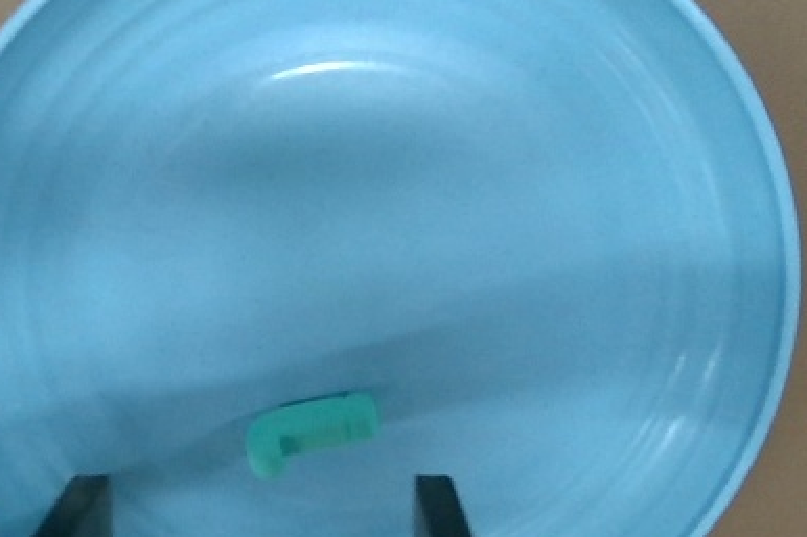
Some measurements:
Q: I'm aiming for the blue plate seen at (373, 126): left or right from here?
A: right
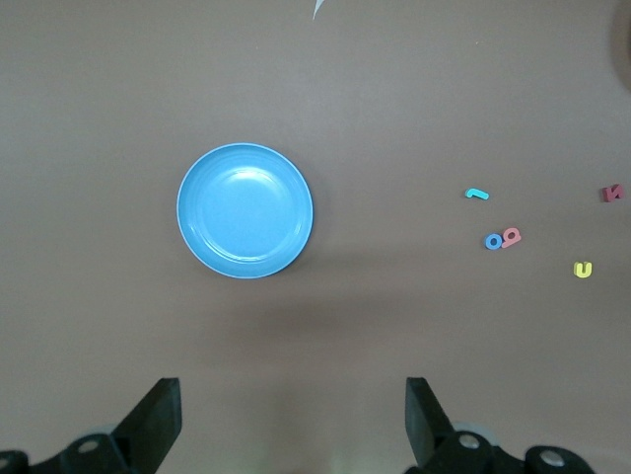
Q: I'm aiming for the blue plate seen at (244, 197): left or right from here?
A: left
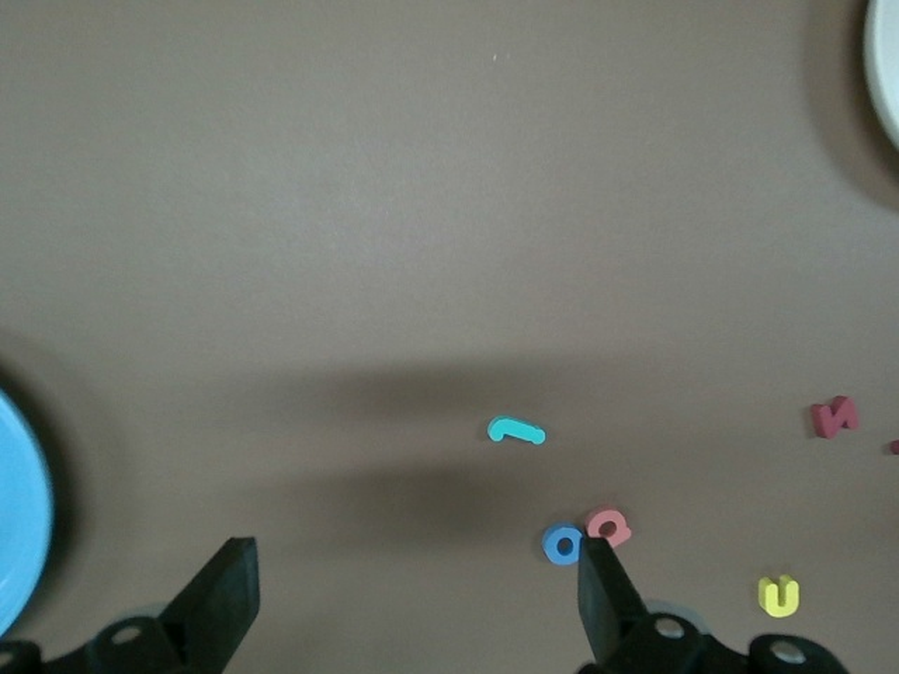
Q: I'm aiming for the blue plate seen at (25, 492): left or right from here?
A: left
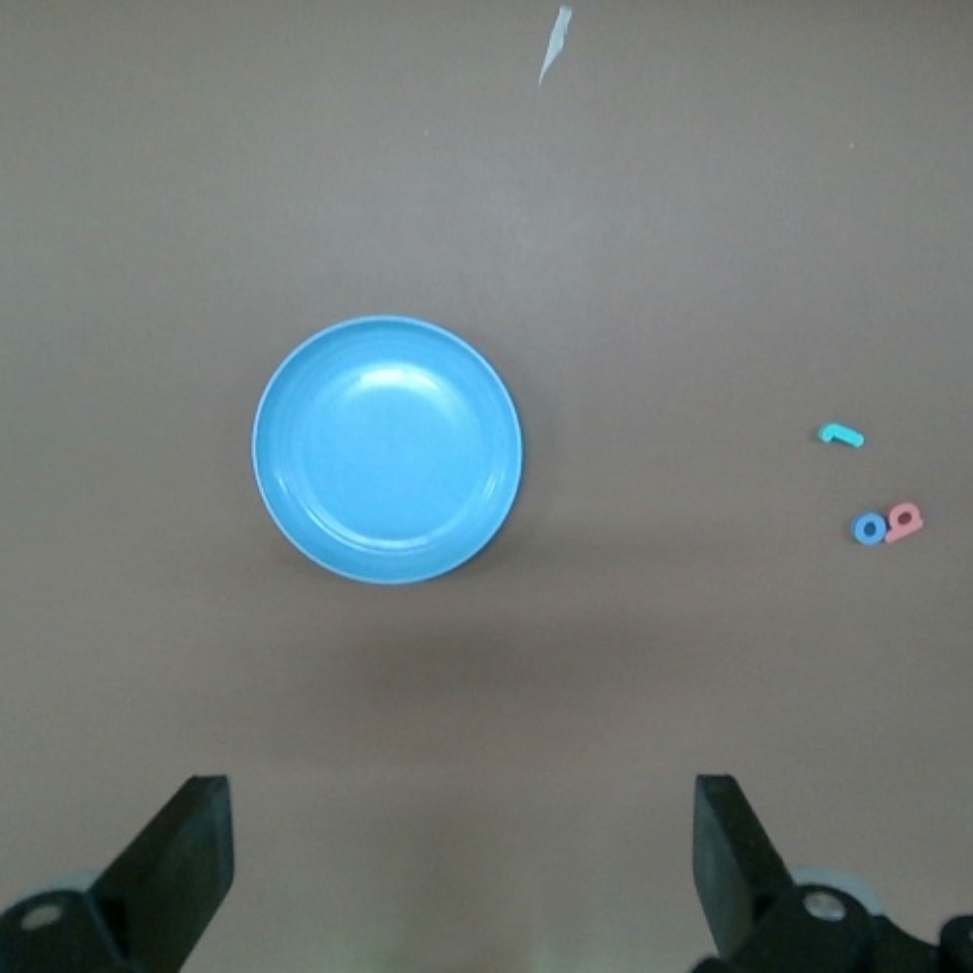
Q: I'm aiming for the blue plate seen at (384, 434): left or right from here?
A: left
